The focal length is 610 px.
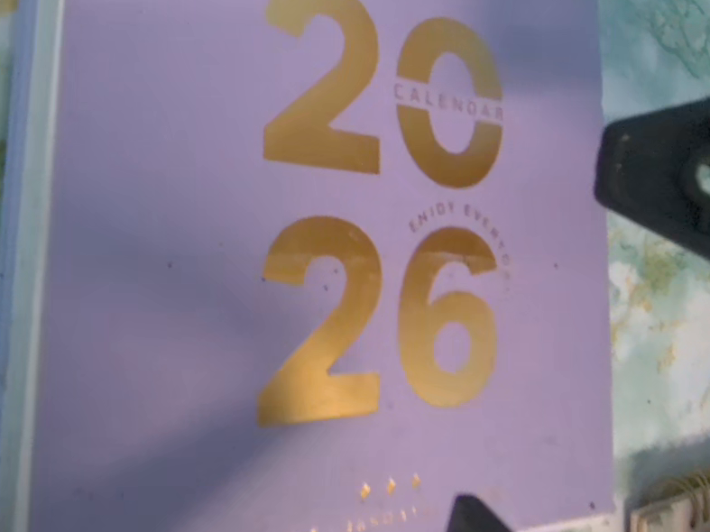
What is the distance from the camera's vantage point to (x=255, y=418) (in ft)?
0.38

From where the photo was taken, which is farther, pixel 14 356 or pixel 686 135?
pixel 686 135

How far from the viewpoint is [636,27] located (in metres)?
0.23

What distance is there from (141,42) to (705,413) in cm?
24.4

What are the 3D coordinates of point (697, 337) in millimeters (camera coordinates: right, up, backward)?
(116, -21, -261)

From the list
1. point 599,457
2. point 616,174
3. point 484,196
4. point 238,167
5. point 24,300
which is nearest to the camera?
point 24,300

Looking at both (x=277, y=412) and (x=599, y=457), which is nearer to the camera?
(x=277, y=412)

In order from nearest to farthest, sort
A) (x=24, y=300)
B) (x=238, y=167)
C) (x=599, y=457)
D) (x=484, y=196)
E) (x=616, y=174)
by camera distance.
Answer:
(x=24, y=300) → (x=238, y=167) → (x=616, y=174) → (x=484, y=196) → (x=599, y=457)

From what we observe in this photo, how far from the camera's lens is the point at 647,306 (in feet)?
0.77

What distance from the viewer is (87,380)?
0.09 meters

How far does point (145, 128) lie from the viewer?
97mm

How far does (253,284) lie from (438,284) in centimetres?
4.9

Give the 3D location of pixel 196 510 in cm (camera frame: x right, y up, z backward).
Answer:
(-2.8, -4.0, -10.8)

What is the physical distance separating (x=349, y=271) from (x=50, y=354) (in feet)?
0.20

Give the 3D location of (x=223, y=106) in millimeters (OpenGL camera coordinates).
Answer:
(-24, 28, -107)

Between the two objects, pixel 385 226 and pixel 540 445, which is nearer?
pixel 385 226

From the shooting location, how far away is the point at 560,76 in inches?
6.99

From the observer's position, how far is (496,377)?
0.527 feet

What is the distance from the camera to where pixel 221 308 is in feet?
0.36

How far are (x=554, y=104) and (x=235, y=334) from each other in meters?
0.11

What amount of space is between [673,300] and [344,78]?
16.9 centimetres

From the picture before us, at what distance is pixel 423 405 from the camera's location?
14.4cm
